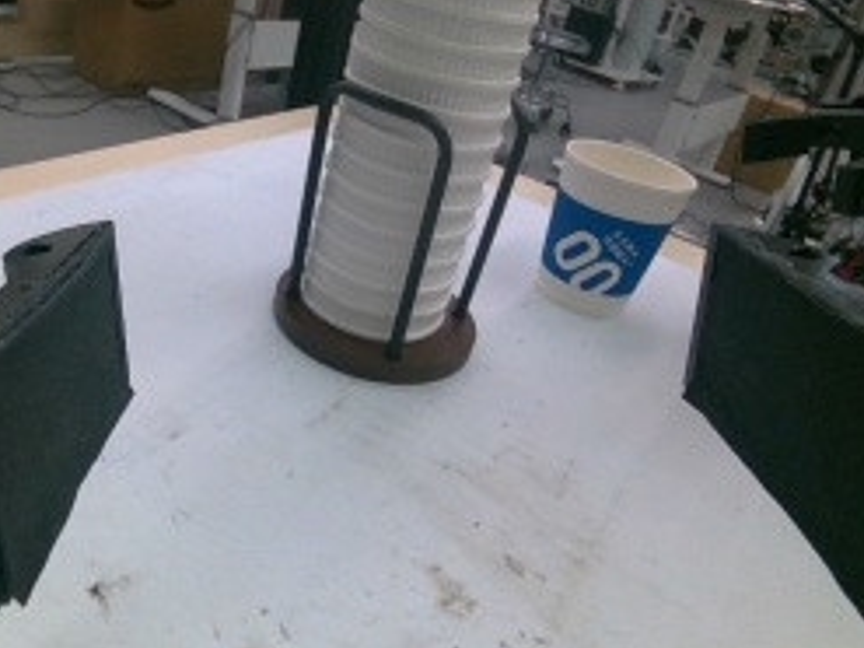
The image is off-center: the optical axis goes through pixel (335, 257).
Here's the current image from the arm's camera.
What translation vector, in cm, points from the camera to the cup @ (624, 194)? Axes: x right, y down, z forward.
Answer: (16.2, -3.4, 42.7)
